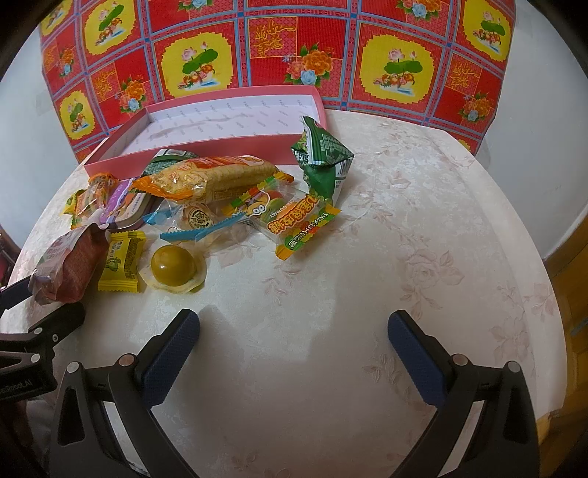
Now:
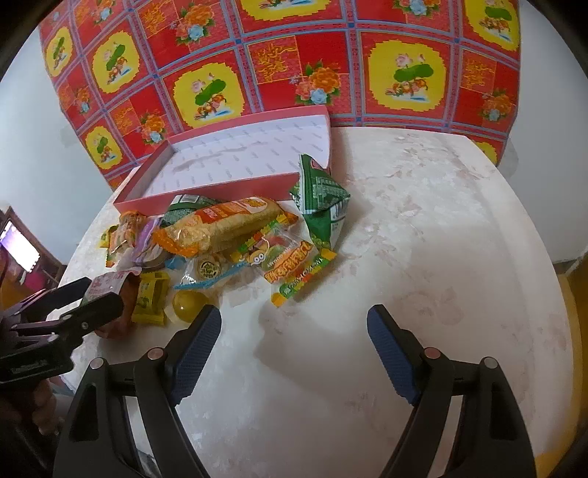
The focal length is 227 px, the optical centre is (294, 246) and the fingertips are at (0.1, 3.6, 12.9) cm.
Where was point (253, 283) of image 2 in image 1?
[247, 242]
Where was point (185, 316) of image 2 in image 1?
[166, 277]
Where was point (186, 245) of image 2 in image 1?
[176, 191]
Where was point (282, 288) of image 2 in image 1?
[287, 241]
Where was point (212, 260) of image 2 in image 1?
[204, 211]
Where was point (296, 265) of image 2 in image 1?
[303, 216]
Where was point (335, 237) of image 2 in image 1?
[336, 196]
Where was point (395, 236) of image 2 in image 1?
[390, 204]
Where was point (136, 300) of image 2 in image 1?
[105, 261]
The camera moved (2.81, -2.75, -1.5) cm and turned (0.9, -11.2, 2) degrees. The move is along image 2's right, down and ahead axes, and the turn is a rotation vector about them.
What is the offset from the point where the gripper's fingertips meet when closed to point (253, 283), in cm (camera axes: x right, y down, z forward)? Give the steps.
In image 1: (247, 242)
Lens distortion: small
With the camera's turn undone = (247, 242) rotated by (-0.9, 11.2, -2) degrees = (292, 246)
Shift in x = 292 − 253 = 39 px
Pixels from centre = 292 − 294 = -2 px
Depth = (focal length × move right − pixels from centre × move ahead) ÷ shift = (227 × 2.81 − (-2) × (-1.5)) ÷ 39 = (637.87 − 3) ÷ 39 = 634.87 ÷ 39 = 16.3 cm
Right of the camera = (x − centre x) × depth ÷ focal length = (253 − 294) × 16.3 ÷ 227 = -2.9 cm
Down from the camera = (y − centre y) × depth ÷ focal length = (283 − 246) × 16.3 ÷ 227 = 2.7 cm
From the fingertips = (right, down, depth) − fingertips = (-2.9, 2.7, 16.3) − (0.1, 3.6, 12.9) = (-3.0, -0.9, 3.4) cm
Between the fingers? no
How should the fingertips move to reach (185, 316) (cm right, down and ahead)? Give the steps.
In image 1: (166, 277)
Lens distortion: significant, but it mostly cancels in the depth
With the camera's turn undone = (166, 277) rotated by (-0.9, 11.2, -2) degrees = (220, 281)
Shift in x = 220 − 185 = 35 px
Pixels from centre = 220 − 294 = -74 px
Depth = (focal length × move right − pixels from centre × move ahead) ÷ shift = (227 × 2.81 − (-74) × (-1.5)) ÷ 35 = (637.87 − 111) ÷ 35 = 526.87 ÷ 35 = 15.1 cm
Right of the camera ≈ -8.2 cm
Down from the camera ≈ 5.2 cm
From the fingertips = (right, down, depth) − fingertips = (-8.2, 5.2, 15.1) − (0.1, 3.6, 12.9) = (-8.3, 1.6, 2.2) cm
Between the fingers? no
